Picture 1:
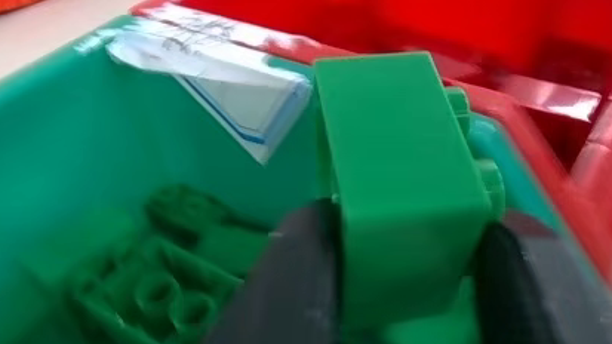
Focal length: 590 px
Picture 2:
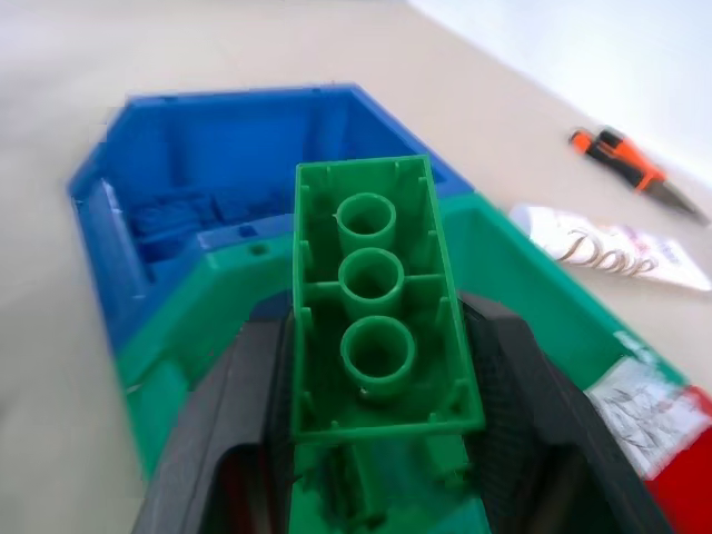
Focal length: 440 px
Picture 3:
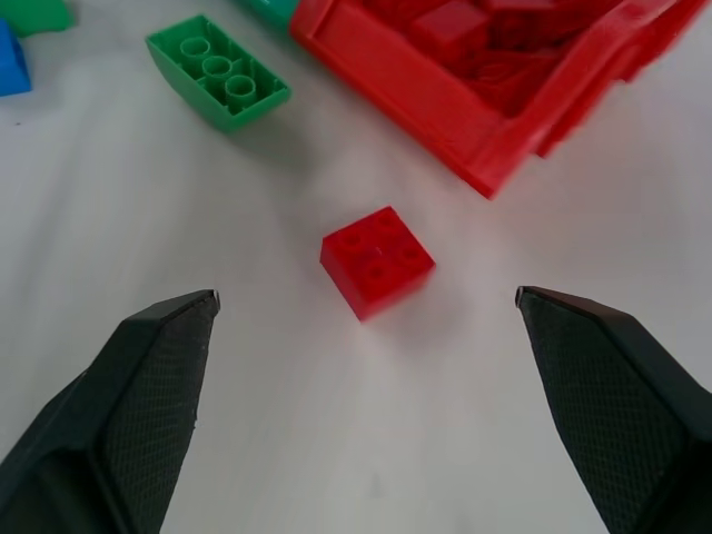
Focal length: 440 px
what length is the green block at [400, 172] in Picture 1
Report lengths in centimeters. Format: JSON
{"estimate_cm": 4.5}
